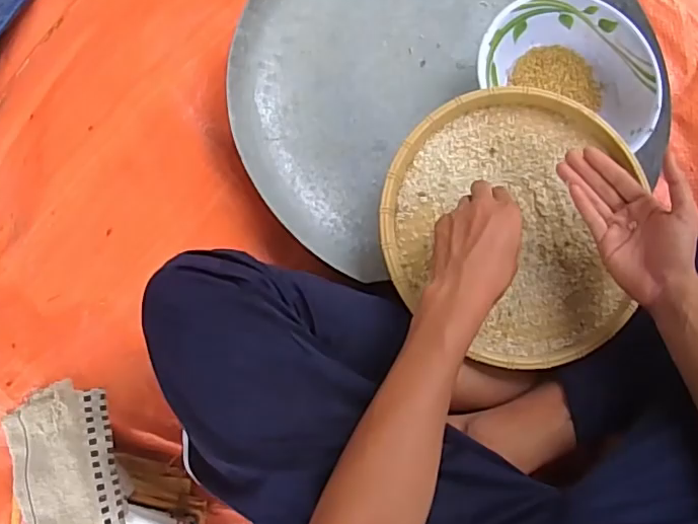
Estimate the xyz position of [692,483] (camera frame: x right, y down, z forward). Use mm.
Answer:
(266, 158, 401)

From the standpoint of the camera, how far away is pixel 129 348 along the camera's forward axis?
70.5cm

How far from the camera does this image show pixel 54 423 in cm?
62.7

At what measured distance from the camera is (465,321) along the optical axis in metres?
0.47

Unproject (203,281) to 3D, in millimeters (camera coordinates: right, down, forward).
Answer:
(-126, 17, 532)

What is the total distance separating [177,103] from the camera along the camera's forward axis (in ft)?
2.41

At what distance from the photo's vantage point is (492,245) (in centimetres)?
50.2

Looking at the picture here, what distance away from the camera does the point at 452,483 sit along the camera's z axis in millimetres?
459

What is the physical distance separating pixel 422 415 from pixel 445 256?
140 millimetres

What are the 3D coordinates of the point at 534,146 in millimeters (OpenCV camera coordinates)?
(185, -118, 597)

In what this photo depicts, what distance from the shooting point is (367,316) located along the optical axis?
58.2 centimetres

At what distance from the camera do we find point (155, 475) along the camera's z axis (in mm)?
639

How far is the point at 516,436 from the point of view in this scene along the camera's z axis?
55.0 cm
